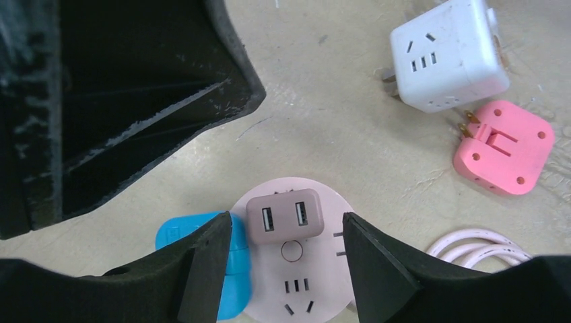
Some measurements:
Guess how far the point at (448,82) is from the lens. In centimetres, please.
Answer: approximately 18.0 centimetres
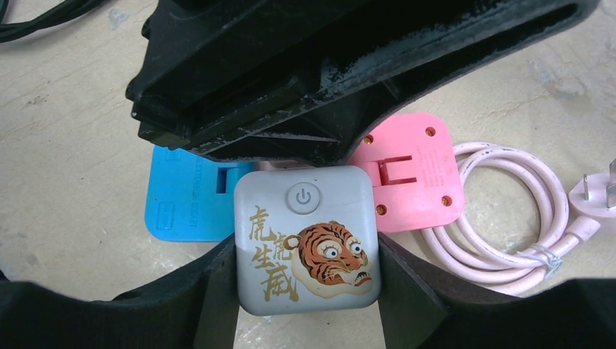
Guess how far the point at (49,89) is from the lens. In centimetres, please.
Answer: approximately 23.3 centimetres
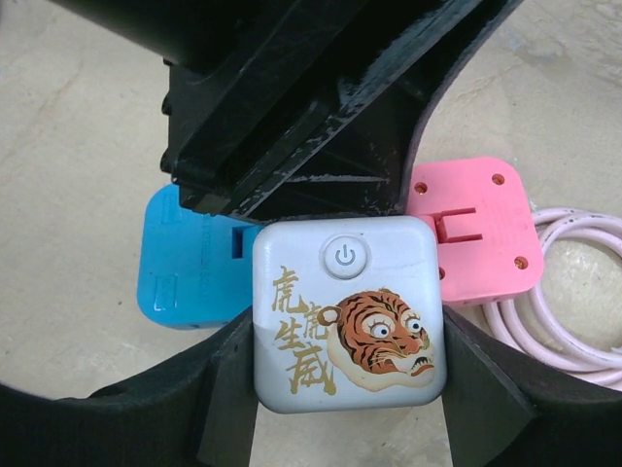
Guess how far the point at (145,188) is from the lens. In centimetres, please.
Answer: approximately 25.2 centimetres
